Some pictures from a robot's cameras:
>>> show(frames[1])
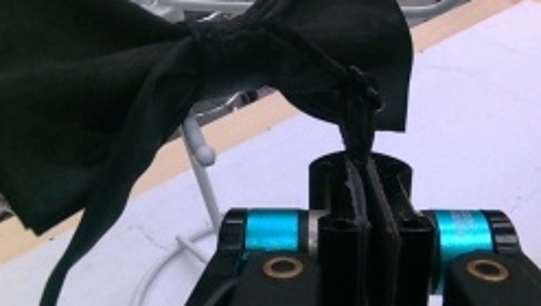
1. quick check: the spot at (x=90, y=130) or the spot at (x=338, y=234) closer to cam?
The spot at (x=338, y=234)
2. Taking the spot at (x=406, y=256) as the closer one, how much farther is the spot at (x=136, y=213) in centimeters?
29.6 centimetres
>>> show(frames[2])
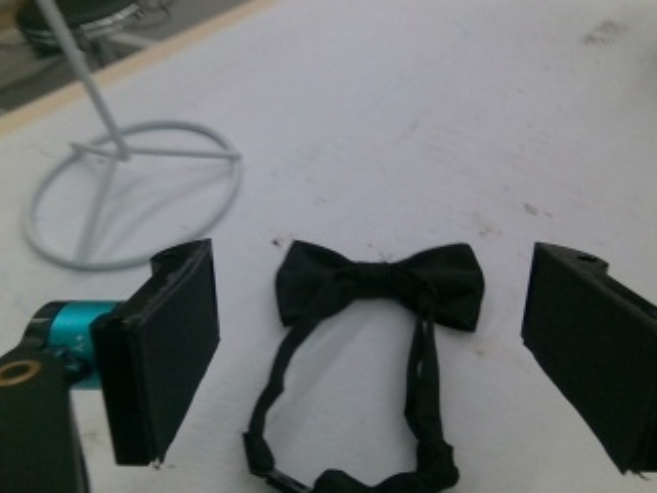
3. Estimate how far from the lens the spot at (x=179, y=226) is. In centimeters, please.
26.3 centimetres
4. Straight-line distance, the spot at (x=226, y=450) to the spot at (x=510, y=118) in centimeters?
27.6 centimetres
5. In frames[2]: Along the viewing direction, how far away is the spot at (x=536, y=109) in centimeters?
31.6 centimetres
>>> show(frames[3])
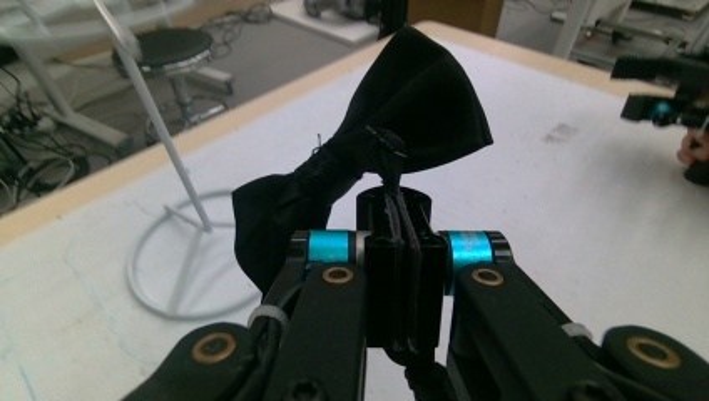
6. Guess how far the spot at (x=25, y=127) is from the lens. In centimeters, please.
149.7 centimetres
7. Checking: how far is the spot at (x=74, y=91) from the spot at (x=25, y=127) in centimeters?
37.3 centimetres
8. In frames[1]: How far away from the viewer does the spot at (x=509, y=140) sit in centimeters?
38.4 centimetres
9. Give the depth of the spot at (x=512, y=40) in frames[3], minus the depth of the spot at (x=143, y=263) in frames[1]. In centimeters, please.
184.7 centimetres
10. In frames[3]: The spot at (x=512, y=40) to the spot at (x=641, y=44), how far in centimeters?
72.7 centimetres
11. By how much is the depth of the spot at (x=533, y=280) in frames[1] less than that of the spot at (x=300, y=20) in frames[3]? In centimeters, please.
224.7 centimetres
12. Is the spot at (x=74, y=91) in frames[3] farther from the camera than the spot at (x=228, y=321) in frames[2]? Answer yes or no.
Yes
